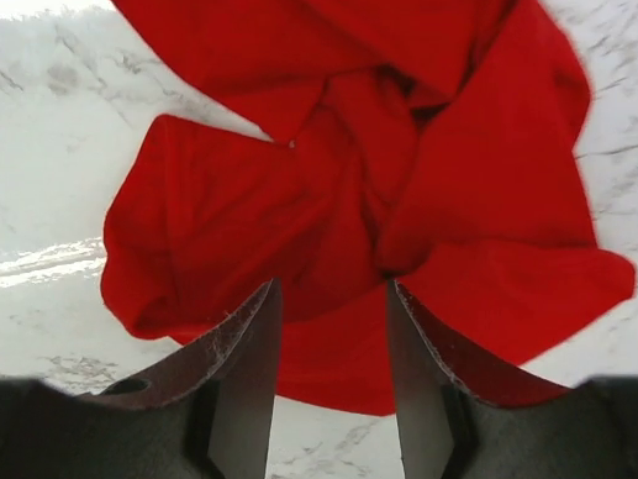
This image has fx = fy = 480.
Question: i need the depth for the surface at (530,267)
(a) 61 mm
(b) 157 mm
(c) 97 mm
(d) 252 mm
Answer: (d)

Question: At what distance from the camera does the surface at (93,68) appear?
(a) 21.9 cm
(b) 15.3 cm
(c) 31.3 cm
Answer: (a)

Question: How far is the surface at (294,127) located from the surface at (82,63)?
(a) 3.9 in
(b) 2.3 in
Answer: (a)

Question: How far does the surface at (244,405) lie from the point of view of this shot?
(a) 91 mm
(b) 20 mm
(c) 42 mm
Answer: (a)

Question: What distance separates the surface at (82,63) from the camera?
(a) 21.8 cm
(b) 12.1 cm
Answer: (a)

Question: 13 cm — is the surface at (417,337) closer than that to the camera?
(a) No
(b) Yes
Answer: (b)

